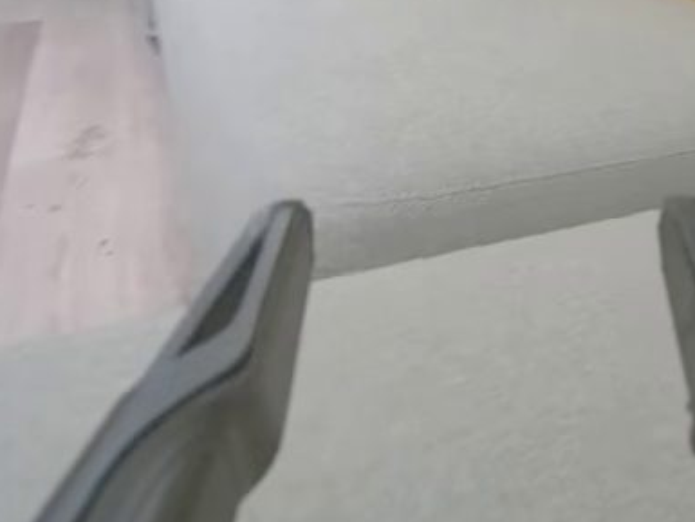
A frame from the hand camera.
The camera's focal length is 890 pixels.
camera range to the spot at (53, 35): 204.8 cm.
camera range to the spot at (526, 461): 28.3 cm.
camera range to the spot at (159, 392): 8.0 cm.
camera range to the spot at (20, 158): 145.6 cm.
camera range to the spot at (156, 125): 156.0 cm.
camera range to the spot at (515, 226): 56.8 cm.
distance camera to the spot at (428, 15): 79.2 cm.
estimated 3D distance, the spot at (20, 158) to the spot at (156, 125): 22.1 cm.
